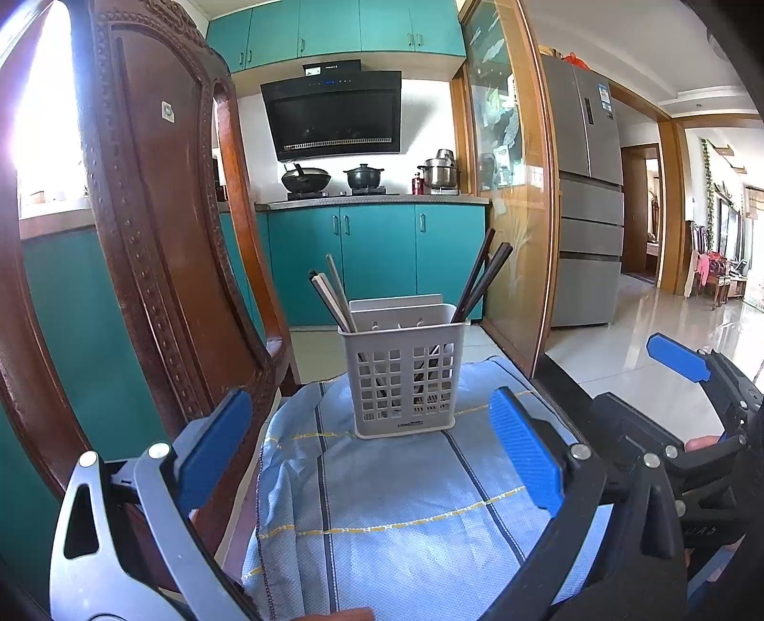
Side to side, the width of the grey slotted utensil holder is about 0.133 meters.
The blue checked cloth has a depth from the camera of 0.252 meters.
As for the grey slotted utensil holder and the fridge, the farther away is the fridge.
